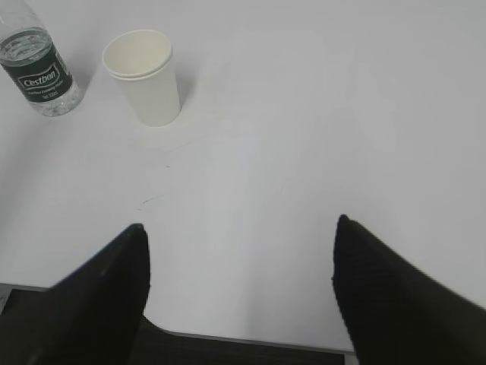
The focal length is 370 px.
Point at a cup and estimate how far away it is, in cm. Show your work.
Pixel: (144, 76)
Endpoints: (134, 30), (149, 126)
Span in the image = sqrt((149 - 134)^2 + (126 - 30)^2) = 97 px
True span ≈ 10.5 cm
Depth = focal length * true span / span in the image = 370 * 10.5 / 97 = 40.1 cm
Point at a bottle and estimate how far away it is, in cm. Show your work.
Pixel: (38, 68)
Endpoints: (6, 71), (54, 45)
Span in the image = sqrt((54 - 6)^2 + (71 - 45)^2) = 55 px
True span ≈ 5.6 cm
Depth = focal length * true span / span in the image = 370 * 5.6 / 55 = 37.7 cm
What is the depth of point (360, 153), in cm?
40.5
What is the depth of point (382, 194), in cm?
37.6
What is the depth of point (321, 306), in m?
0.318
